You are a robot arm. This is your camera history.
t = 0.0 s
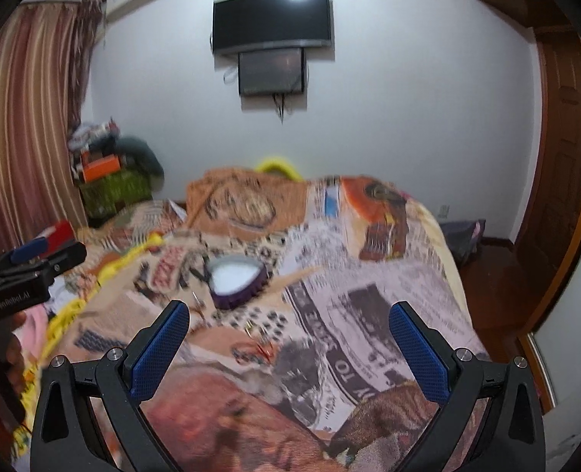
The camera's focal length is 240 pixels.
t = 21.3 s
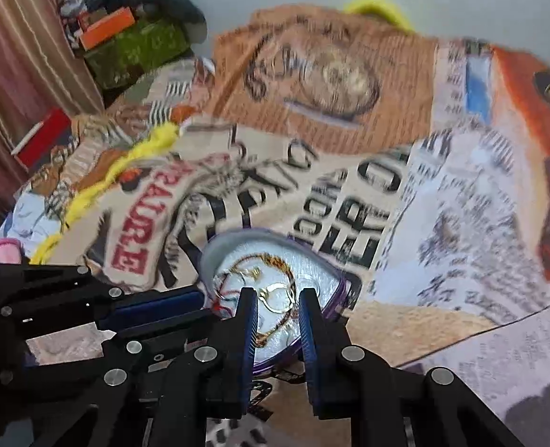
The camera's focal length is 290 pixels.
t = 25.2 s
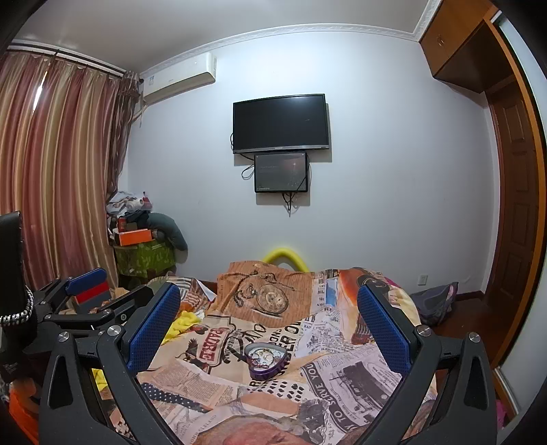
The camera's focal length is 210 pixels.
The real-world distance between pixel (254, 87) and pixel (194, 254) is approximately 158 centimeters.
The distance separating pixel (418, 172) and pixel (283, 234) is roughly 121 centimeters.
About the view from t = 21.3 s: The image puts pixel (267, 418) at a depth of 14 centimeters.
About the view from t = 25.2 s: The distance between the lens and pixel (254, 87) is 151 centimeters.
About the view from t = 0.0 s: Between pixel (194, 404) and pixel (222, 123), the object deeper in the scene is pixel (222, 123).
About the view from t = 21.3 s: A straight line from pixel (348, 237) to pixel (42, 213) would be 75 centimeters long.
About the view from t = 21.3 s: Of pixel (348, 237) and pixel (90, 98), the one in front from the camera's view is pixel (348, 237).
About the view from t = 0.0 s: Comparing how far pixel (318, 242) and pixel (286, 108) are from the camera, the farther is pixel (286, 108).
